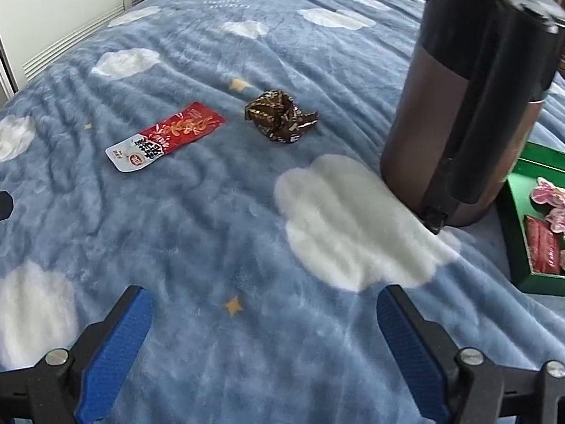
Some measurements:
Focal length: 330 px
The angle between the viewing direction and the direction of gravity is 38°.
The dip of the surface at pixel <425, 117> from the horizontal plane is 88°.
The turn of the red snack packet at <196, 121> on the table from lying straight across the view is 44°.
